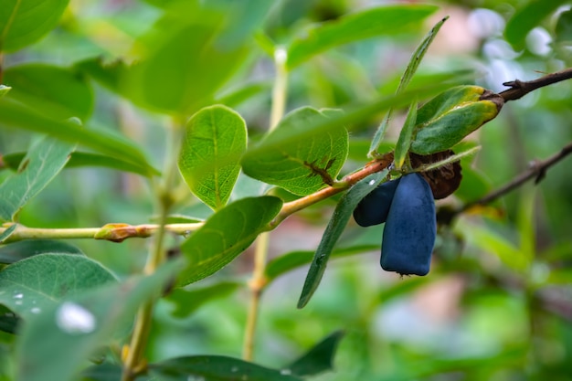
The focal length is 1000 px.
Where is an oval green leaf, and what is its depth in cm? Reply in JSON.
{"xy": [300, 153], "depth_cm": 17.6}
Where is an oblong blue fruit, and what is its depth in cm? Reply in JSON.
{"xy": [409, 228], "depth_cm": 18.1}
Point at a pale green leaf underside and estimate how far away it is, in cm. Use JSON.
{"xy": [336, 232], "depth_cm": 17.9}
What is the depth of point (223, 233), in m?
0.175
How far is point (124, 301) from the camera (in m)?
0.151
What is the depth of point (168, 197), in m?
0.166
